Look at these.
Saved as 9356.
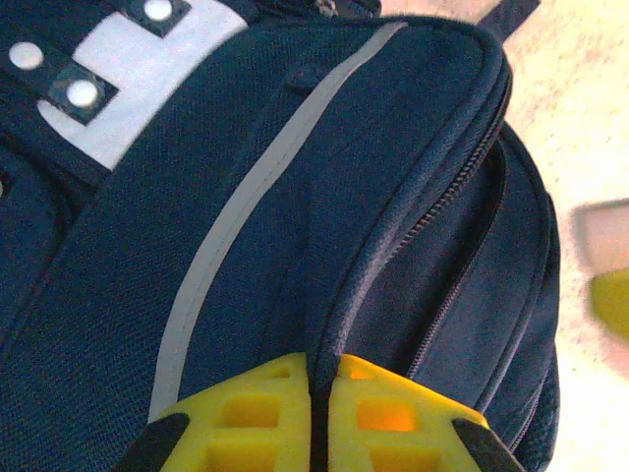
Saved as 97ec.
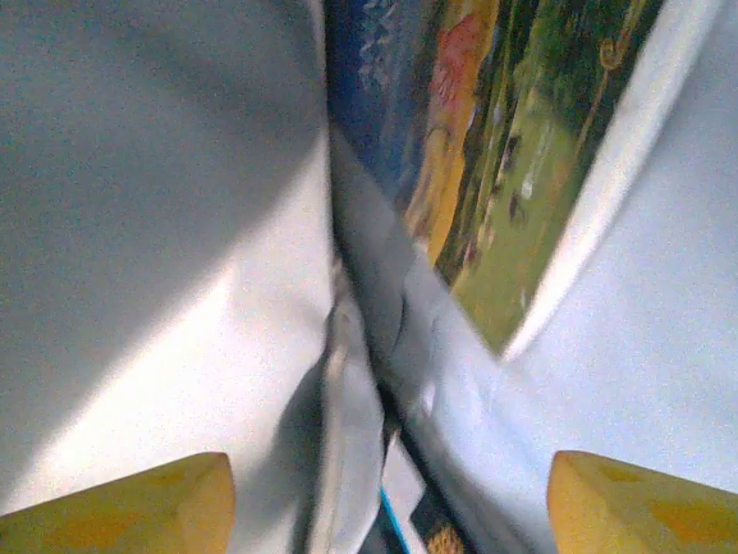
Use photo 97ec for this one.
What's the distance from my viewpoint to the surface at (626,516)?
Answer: 2.5 inches.
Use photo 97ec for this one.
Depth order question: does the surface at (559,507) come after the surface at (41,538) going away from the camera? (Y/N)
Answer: Y.
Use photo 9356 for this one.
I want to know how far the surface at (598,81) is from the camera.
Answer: 11.5 inches.
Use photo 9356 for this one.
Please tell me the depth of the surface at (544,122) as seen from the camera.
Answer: 11.4 inches.
